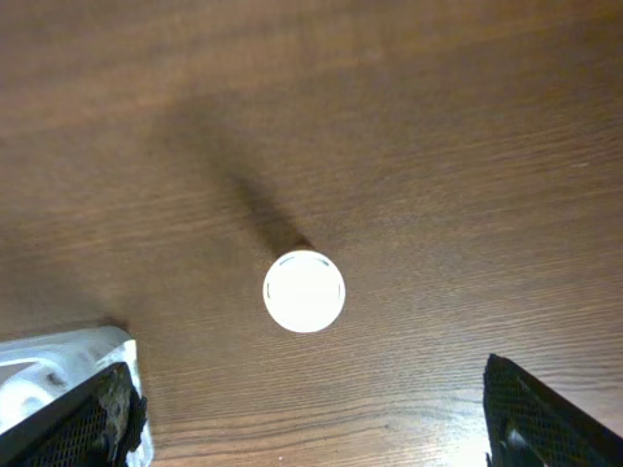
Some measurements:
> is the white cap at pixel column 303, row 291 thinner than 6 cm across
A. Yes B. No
A.
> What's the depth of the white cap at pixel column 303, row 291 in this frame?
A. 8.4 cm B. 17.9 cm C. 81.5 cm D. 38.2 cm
B.
